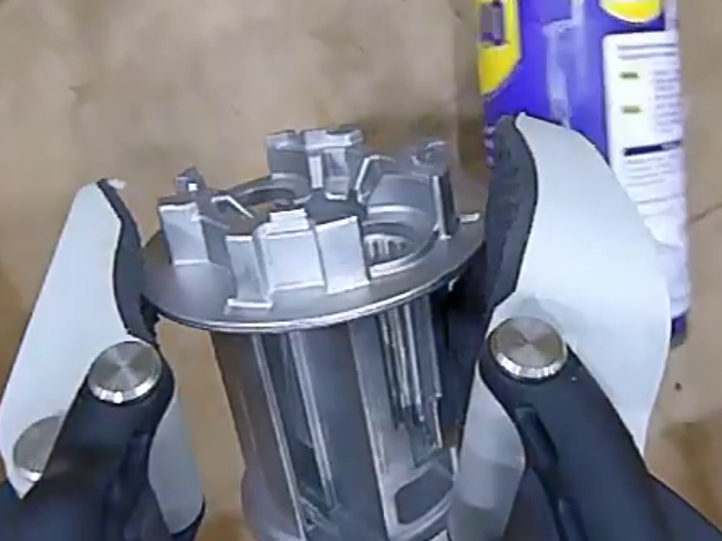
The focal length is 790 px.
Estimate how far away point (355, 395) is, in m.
0.105
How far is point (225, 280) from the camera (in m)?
0.102
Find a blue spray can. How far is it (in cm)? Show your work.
Position in the image: (600, 44)
Endpoints: (479, 89), (682, 80)
Apparent span = sqrt((682 - 479)^2 + (89 - 80)^2) = 203 px
True span ≈ 4.5 cm
Distance = focal length * true span / apparent span = 790 * 4.5 / 203 = 17.5 cm
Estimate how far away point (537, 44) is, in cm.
16.8
